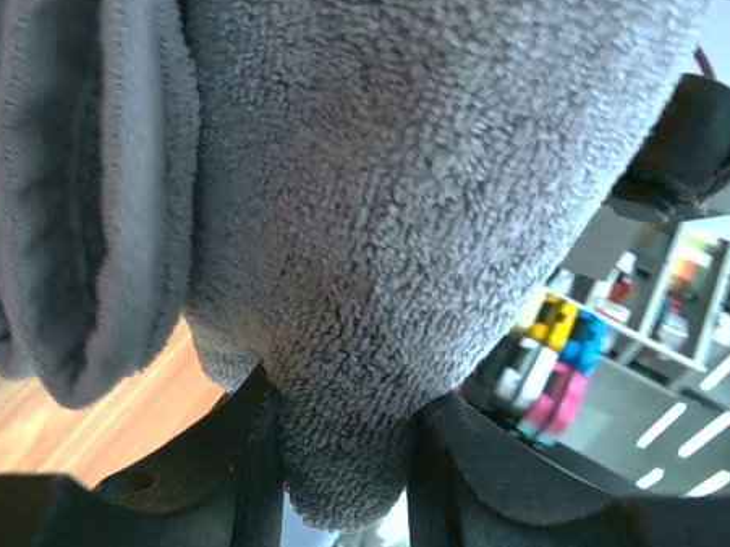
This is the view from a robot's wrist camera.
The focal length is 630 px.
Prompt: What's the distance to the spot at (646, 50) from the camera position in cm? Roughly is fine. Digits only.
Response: 8

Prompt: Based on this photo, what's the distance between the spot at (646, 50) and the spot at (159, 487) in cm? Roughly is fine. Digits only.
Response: 8

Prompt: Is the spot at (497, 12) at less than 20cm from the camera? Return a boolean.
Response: True

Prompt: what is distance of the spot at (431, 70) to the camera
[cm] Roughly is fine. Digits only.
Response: 8

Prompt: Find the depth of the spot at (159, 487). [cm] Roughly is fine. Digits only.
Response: 7

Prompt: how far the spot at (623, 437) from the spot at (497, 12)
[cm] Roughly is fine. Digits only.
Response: 501

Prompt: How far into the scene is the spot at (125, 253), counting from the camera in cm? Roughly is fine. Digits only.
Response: 10

